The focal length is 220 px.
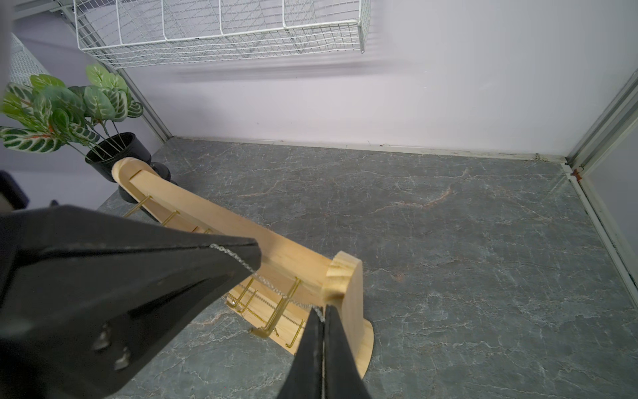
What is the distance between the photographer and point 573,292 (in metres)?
0.33

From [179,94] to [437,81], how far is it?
0.70 m

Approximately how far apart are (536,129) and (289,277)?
608mm

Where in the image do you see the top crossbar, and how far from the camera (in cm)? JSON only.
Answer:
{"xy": [276, 253], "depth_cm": 13.3}

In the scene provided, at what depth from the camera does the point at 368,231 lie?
0.44 meters

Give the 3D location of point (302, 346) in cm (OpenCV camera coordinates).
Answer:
(-0.6, 4.7, 7.3)

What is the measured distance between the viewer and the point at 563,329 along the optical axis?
0.31m

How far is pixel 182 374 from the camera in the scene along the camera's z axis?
1.109 feet

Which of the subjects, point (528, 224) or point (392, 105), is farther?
point (392, 105)

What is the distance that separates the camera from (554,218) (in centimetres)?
40.4

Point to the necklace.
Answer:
[272,287]

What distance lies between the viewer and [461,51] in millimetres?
414

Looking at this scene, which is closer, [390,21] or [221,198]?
[390,21]

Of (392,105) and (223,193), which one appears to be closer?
(392,105)

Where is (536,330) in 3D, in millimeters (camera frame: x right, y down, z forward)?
(300, 177, 310)

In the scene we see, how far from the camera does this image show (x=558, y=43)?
0.37m

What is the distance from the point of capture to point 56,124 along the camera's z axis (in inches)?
14.24

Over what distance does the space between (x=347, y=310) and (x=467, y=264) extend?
1.168 ft

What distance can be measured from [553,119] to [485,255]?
12.21 inches
